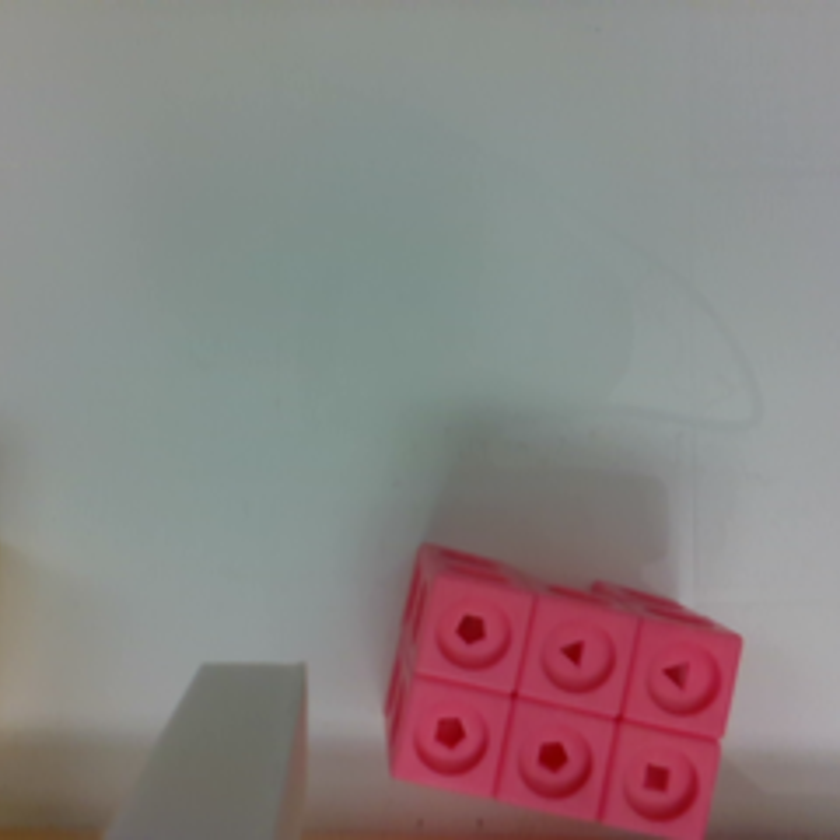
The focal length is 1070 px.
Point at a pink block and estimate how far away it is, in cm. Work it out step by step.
Pixel: (663, 771)
Opposite edges: (609, 772), (712, 794)
Span in pixels = sqrt((712 - 609)**2 + (794 - 772)**2) = 105 px
Real span ~ 1.9 cm
Distance = focal length * real span / span in pixels = 1070 * 1.9 / 105 = 19.4 cm
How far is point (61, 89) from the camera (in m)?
0.234
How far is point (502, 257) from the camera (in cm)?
23.5
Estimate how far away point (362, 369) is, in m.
0.235
